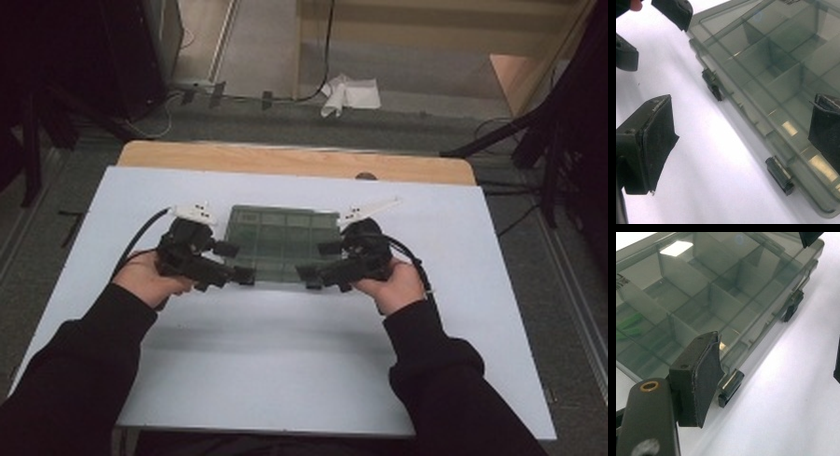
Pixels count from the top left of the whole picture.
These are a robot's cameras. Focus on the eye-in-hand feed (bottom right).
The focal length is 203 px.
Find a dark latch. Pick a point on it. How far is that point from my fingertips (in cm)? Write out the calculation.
Where the fingertips would meet: at (776, 347), depth ≈ 11.2 cm
Dark latch: at (730, 387), depth ≈ 15.0 cm
Ahead = object depth − fingertip depth = 15.0 − 11.2 = 3.8 cm
Right of the fingertips ≈ -3.0 cm
Down from the fingertips ≈ 3.0 cm
Straight-line distance = √(ahead² + right² + down²) = √(3.8² + (-3.0)² + 3.0²) = 5.7 cm
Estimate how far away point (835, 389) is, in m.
0.209
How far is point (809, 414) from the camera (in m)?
0.189
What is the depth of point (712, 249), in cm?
21.8
